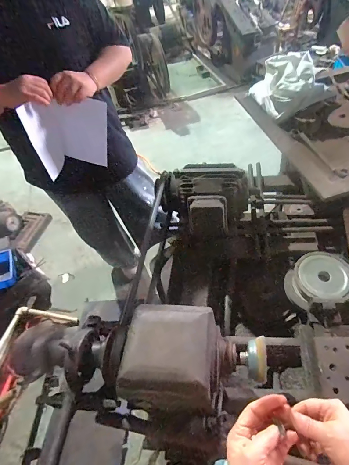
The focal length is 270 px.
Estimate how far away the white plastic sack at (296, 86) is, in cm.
108.6
